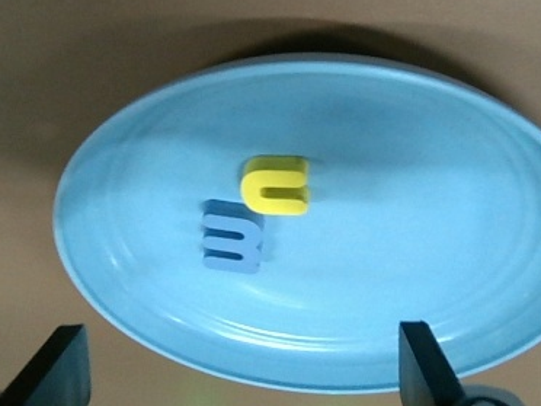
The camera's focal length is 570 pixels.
Q1. please estimate depth for the yellow letter @ [275, 182]
[A] 9.4 cm
[B] 19.9 cm
A1. [B] 19.9 cm

Q2. What width must the gripper clear to close on the yellow letter @ [275, 182]?
[A] 4.2 cm
[B] 0.7 cm
[C] 2.3 cm
[D] 1.3 cm
A2. [C] 2.3 cm

Q3. Depth to the blue letter @ [236, 236], please.
[A] 14.8 cm
[B] 33.9 cm
[C] 22.4 cm
A3. [C] 22.4 cm

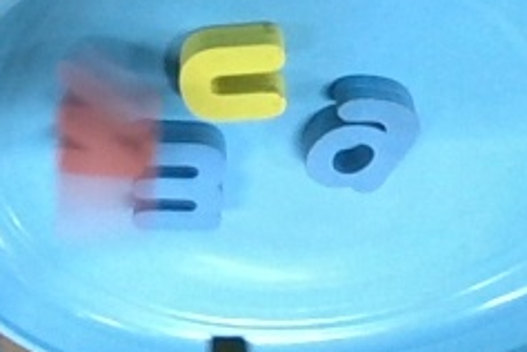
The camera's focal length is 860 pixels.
Q4. please estimate depth for the yellow letter @ [234, 72]
[A] 10.3 cm
[B] 19.1 cm
[C] 5.6 cm
A4. [B] 19.1 cm

Q5. Depth to the blurred red-pink letter @ [105, 152], please.
[A] 85.4 cm
[B] 20.4 cm
[C] 41.8 cm
[D] 10.0 cm
A5. [B] 20.4 cm

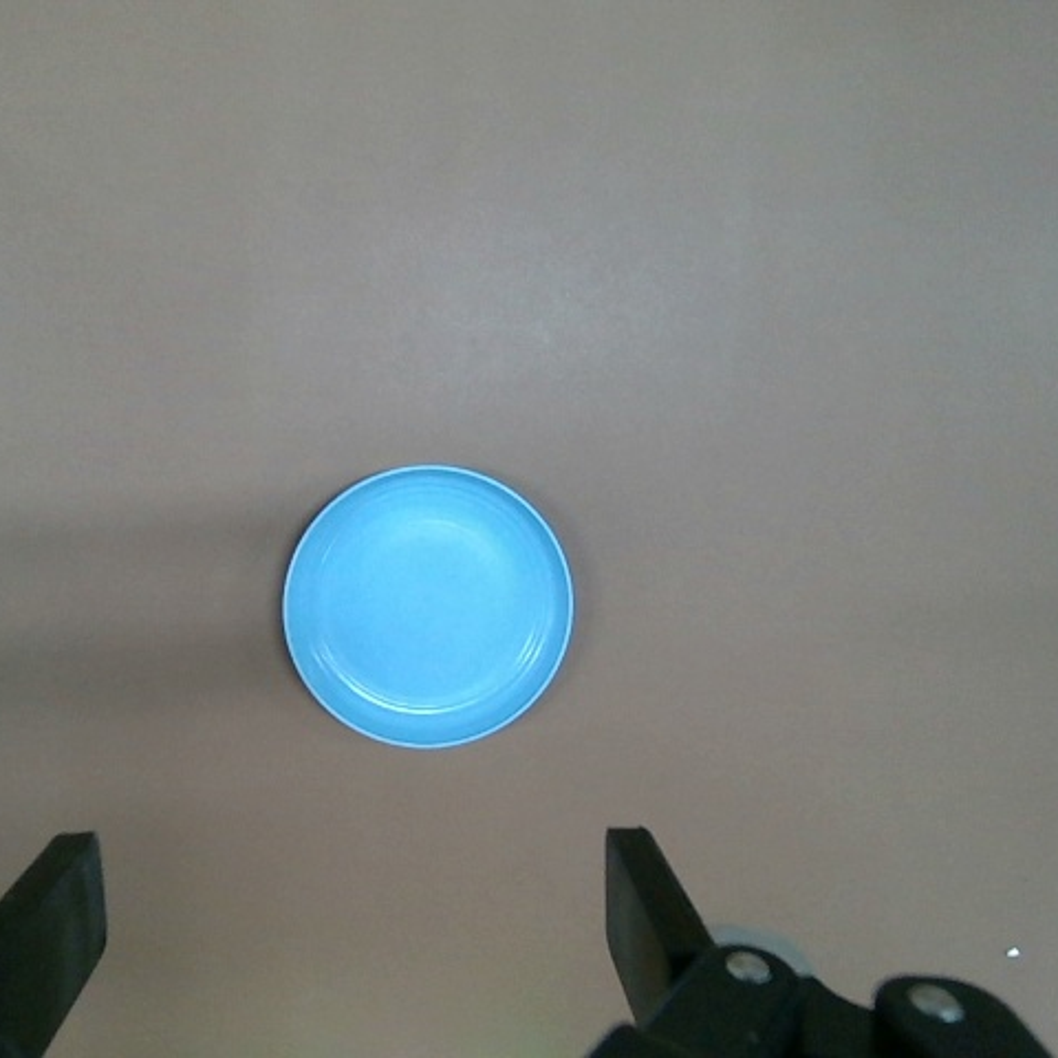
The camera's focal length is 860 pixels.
Q6. please estimate depth for the blue plate
[A] 59.8 cm
[B] 120.1 cm
[C] 29.8 cm
[D] 14.8 cm
A6. [A] 59.8 cm

